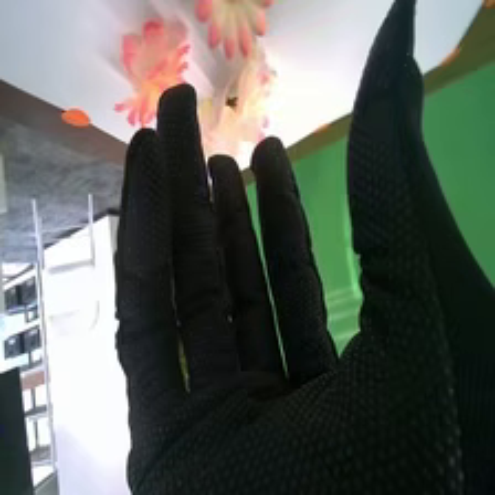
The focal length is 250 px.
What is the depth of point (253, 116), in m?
0.19
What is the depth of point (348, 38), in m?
0.19
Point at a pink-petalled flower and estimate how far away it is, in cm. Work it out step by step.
Position in the image: (153, 62)
Opposite edges: (126, 69), (181, 75)
Span in the image = sqrt((181 - 126)^2 + (75 - 69)^2) = 55 px
Physical span ≈ 3.0 cm
Distance = focal length * physical span / span in the image = 250 * 3.0 / 55 = 13.6 cm
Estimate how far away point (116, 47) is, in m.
0.14
